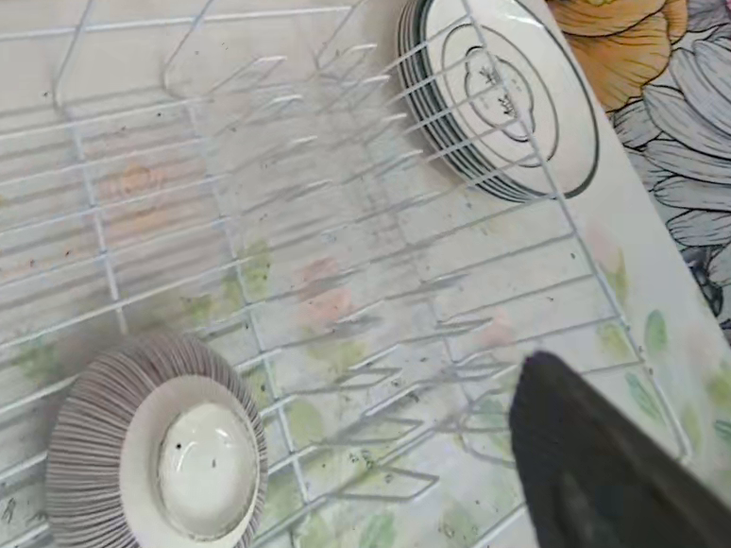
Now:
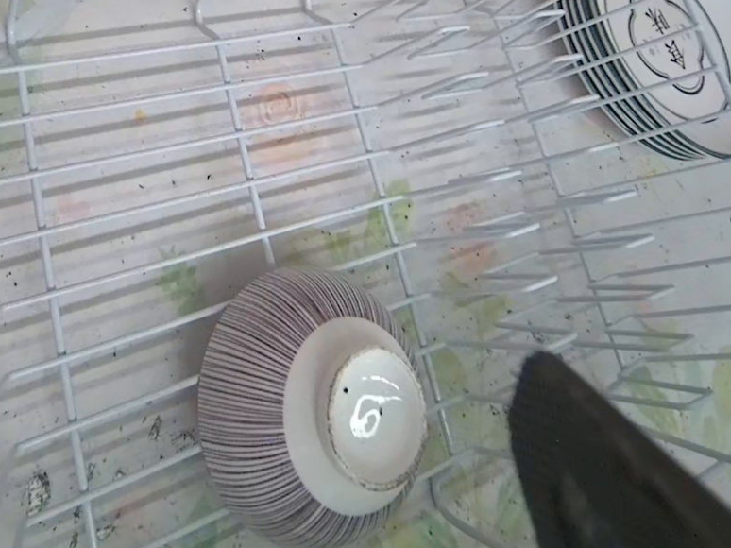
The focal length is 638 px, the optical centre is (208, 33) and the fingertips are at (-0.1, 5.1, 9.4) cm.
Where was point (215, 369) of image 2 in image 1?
[62, 442]
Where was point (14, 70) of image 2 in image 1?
out of view
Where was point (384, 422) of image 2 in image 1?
[216, 474]
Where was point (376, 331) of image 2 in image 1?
[211, 386]
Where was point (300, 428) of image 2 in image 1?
[135, 489]
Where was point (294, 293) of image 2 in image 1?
[137, 358]
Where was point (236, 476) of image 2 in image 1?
[79, 546]
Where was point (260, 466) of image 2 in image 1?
[99, 532]
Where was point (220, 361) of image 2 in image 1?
[67, 433]
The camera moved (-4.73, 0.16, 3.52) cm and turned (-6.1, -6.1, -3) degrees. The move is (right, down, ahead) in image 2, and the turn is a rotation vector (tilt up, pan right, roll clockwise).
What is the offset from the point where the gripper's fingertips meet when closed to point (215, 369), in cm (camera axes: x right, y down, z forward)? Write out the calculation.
Same point in image 1: (62, 442)
Lens distortion: small
Without the rotation = (62, 442) rotated by (6.1, 6.1, 3) degrees = (121, 340)
Disparity in x = 121 - 215 = -94 px
Pixels from centre = 121 - 208 = -87 px
Depth = (focal length · move right - pixels from centre · move ahead) / disparity = (638 · (-4.73) - (-87) · 3.52) / (-94) = (-3017.74 - (-306.24)) / (-94) = -2711.5 / (-94) = 28.8 cm
Right of the camera ≈ 0.4 cm
Down from the camera ≈ 14.2 cm
Offset = (right, down, depth) - fingertips = (0.4, 14.2, 28.8) - (-0.1, 5.1, 9.4) = (0.5, 9.1, 19.4) cm
Is that point where the fingertips would close? no
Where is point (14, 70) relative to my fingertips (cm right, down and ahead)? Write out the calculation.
Same point in image 1: out of view, so can't triangulate
Estimated depth ≈ 31.0 cm
Right of the camera = (x - centre x) · depth / focal length = (14 - 208) · 31.0 / 638 = -9.4 cm
Down from the camera = (y - centre y) · depth / focal length = (70 - 33) · 31.0 / 638 = 1.8 cm
Offset = (right, down, depth) - fingertips = (-9.4, 1.8, 31.0) - (-0.1, 5.1, 9.4) = (-9.3, -3.3, 21.6) cm
Is that point where the fingertips would close? no
